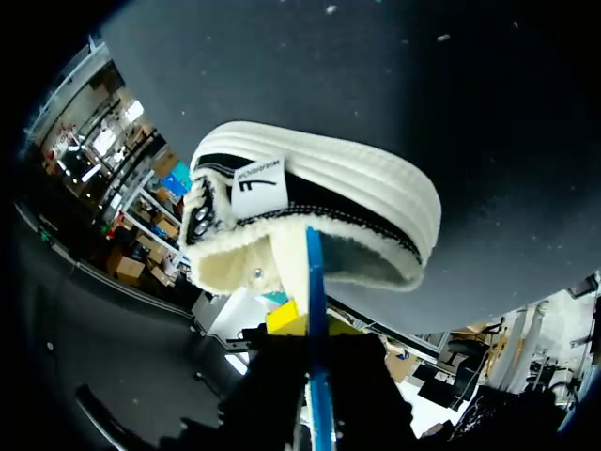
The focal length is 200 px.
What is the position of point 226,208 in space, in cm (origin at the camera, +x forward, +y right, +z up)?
(10.8, -5.2, 1.9)

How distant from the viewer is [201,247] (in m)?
0.10

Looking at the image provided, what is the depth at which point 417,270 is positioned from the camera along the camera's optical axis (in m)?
0.09

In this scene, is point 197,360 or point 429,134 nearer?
point 429,134

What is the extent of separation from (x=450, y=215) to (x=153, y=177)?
2705 millimetres

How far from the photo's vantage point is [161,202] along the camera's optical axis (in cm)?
210.5

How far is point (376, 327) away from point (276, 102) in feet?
4.54

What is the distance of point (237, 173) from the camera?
0.11 meters

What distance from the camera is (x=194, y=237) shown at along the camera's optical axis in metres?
0.10

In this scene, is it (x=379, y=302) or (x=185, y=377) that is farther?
(x=185, y=377)

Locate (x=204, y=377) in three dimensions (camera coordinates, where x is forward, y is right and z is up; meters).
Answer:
(3.112, -2.467, -3.080)

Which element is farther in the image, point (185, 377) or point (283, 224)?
point (185, 377)

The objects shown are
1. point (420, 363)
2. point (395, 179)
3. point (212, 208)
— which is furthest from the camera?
point (420, 363)

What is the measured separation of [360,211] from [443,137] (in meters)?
0.05

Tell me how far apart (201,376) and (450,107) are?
5042mm

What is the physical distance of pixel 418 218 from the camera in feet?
0.28

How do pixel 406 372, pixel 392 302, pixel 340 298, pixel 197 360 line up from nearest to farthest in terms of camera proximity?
pixel 392 302, pixel 340 298, pixel 406 372, pixel 197 360

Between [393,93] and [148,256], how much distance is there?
10.871 feet

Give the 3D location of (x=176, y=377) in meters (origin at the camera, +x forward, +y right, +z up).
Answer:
(2.438, -2.722, -2.704)

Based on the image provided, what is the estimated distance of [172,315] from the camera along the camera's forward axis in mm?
3429

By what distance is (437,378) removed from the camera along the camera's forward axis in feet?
6.61

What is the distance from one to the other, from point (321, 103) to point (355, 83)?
26 millimetres

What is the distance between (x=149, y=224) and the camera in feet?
6.77
